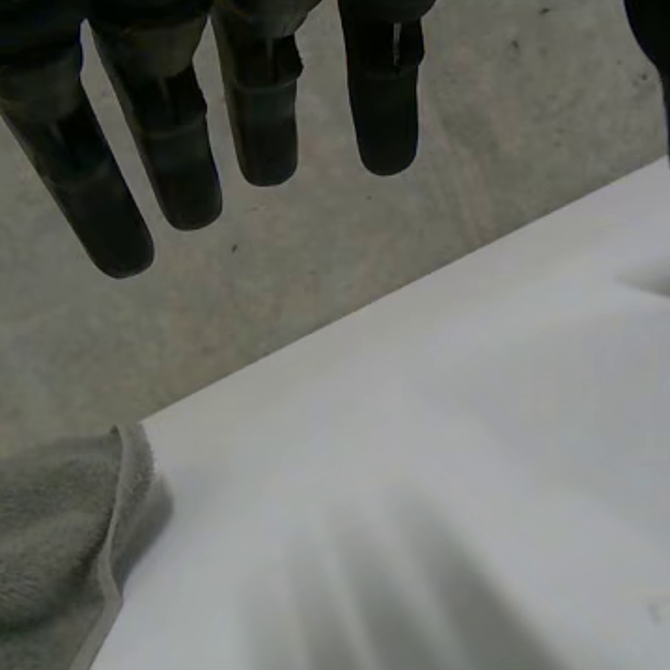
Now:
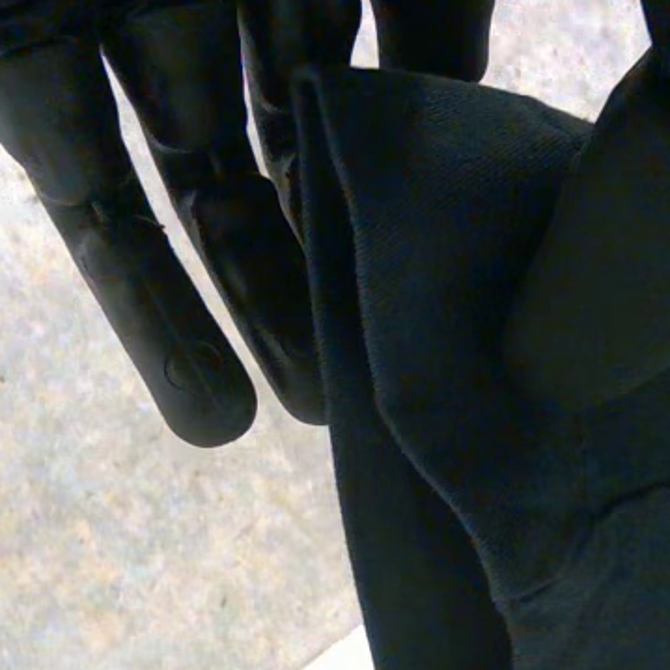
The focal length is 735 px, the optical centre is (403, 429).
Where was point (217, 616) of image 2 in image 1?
[226, 261]
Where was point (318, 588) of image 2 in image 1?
[333, 256]
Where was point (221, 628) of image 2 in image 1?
[228, 274]
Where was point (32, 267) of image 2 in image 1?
out of view
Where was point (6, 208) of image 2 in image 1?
out of view
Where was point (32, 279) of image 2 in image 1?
out of view
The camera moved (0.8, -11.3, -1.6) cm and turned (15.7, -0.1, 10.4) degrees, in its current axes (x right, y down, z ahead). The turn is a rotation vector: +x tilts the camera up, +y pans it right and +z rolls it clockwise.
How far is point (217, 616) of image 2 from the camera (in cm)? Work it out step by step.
Same point in image 1: (226, 261)
Lens distortion: small
With the camera's turn undone = (226, 261) rotated by (-15.7, 0.1, -10.4) degrees = (222, 498)
Shift in y = 498 - 616 = -118 px
Pixels from centre = 498 - 429 = 69 px
Depth = (focal length * move down - pixels from centre * move ahead) / shift = (735 * (-11.3) - 69 * (-1.6)) / (-118) = (-8305.5 - (-110.4)) / (-118) = -8195.1 / (-118) = 69.5 cm
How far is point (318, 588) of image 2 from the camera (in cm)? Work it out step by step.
Same point in image 1: (333, 256)
Lens distortion: small
With the camera's turn undone = (333, 256) rotated by (-15.7, 0.1, -10.4) degrees = (325, 474)
Shift in y = 474 - 588 = -114 px
Pixels from centre = 474 - 429 = 45 px
Depth = (focal length * move down - pixels from centre * move ahead) / shift = (735 * (-11.3) - 45 * (-1.6)) / (-114) = (-8305.5 - (-72)) / (-114) = -8233.5 / (-114) = 72.2 cm
